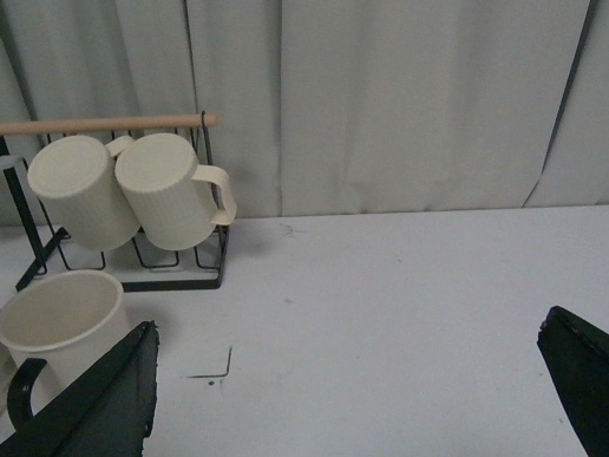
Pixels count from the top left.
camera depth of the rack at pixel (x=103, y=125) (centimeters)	48
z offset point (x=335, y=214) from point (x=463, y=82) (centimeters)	12
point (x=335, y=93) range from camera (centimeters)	53
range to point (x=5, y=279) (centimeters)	54
